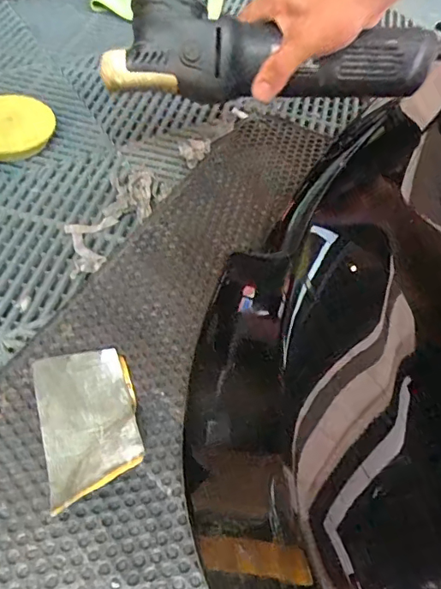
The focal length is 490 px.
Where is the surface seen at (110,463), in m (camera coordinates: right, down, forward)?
(-0.071, 0.109, 0.310)

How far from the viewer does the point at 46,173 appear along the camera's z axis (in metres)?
0.53

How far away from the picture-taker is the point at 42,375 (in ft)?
1.16

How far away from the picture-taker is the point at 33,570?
0.29 meters

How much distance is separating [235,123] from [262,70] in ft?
0.54

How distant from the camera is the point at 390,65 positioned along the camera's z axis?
46.7cm

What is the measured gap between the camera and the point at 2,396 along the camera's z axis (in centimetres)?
35.8

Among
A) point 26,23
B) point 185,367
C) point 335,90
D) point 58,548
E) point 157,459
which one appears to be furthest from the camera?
point 26,23

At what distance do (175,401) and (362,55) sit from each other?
0.35 m

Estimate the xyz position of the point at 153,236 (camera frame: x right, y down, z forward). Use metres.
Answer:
(-0.066, -0.056, 0.478)

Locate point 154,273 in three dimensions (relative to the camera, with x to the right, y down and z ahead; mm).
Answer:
(-61, -19, 451)

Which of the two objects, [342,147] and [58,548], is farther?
[342,147]

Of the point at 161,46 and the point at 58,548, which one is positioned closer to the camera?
the point at 58,548

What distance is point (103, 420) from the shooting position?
0.36 metres

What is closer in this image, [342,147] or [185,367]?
[185,367]

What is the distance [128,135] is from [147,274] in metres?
0.23

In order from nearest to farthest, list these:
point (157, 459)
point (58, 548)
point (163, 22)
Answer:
point (58, 548) → point (157, 459) → point (163, 22)

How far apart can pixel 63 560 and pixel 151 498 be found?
66mm

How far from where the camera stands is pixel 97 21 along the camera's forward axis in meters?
0.71

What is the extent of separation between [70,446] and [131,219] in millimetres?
242

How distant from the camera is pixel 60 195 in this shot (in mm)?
514

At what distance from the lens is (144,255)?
18.28 inches

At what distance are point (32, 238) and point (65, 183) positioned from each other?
86 millimetres
